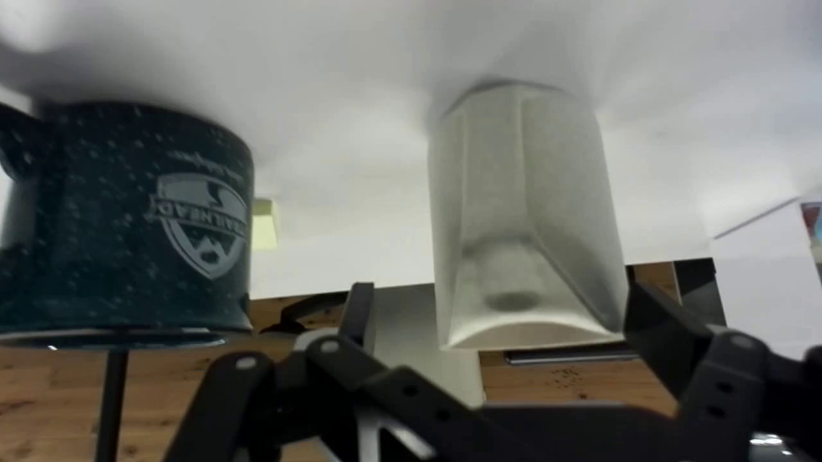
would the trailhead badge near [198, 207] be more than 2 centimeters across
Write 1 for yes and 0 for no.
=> 1
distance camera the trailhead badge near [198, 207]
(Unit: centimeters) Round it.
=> roughly 19 centimeters
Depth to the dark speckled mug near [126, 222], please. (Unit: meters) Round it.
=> roughly 0.17 meters
